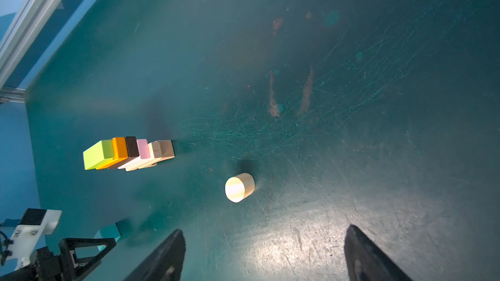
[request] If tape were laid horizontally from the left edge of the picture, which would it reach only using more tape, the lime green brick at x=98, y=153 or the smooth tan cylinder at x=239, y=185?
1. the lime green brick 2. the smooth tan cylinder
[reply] 2. the smooth tan cylinder
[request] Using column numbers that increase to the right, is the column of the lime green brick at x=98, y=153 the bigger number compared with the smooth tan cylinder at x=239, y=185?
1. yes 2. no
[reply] 2. no
